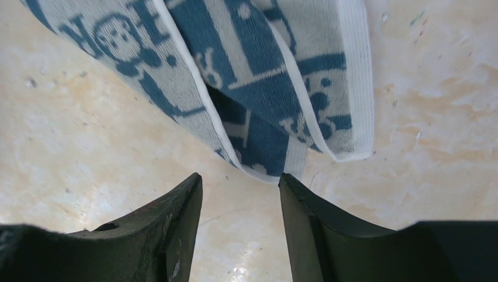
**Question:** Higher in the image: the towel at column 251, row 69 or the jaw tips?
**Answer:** The towel at column 251, row 69.

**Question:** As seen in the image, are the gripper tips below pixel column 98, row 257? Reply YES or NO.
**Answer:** NO.

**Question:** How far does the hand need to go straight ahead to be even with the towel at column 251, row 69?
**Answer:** 5 cm.

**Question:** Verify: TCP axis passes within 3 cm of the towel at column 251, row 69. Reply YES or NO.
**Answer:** NO.

